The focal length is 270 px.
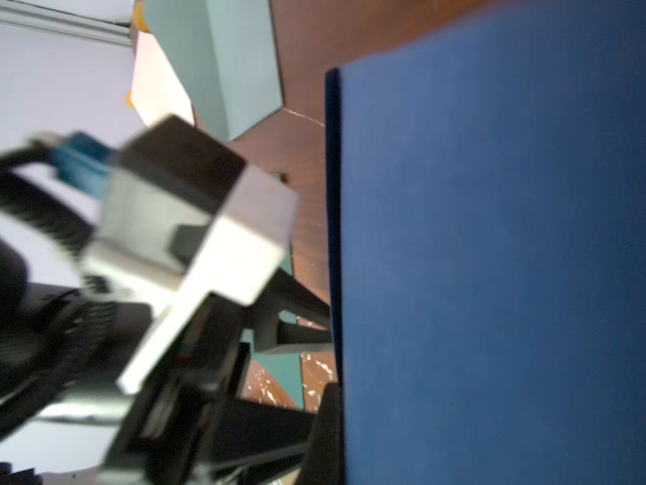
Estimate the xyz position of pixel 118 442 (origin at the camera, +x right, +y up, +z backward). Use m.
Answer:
(-0.070, -0.064, -0.094)

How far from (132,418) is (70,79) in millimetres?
807

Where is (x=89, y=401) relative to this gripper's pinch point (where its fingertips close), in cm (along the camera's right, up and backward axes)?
(-10.2, -1.2, -2.2)

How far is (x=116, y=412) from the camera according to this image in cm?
12.0

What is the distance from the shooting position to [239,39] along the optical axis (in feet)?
0.807

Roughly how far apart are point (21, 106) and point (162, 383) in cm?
78.6

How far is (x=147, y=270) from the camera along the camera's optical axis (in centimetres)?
8.0

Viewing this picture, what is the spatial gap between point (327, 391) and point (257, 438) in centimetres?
4.2

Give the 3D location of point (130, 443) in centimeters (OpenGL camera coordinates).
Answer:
(-6.6, -6.4, -9.5)

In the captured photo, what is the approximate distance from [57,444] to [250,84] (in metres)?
0.869

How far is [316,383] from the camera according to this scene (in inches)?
9.07

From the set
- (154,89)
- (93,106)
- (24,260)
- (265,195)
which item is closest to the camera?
(265,195)

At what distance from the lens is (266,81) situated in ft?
0.737

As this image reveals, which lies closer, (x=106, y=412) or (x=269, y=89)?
(x=106, y=412)

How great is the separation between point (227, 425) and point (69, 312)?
0.088 meters

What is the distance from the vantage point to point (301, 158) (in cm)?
20.8

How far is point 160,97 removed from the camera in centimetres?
47.8

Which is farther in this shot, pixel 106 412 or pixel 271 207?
pixel 106 412

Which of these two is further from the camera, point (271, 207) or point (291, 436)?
point (291, 436)

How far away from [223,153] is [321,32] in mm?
134

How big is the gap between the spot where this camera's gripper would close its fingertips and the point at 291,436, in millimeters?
35

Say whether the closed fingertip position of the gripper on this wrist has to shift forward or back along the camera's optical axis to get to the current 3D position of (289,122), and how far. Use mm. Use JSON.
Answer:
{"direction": "forward", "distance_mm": 118}

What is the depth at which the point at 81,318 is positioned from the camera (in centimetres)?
12.2

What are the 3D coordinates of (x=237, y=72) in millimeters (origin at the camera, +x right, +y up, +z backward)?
(-81, 151, -260)

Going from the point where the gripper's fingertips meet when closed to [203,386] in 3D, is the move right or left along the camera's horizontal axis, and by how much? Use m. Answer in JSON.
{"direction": "left", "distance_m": 0.051}

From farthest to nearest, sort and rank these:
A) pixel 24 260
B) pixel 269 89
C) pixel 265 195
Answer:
1. pixel 269 89
2. pixel 24 260
3. pixel 265 195

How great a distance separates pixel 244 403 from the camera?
0.111m
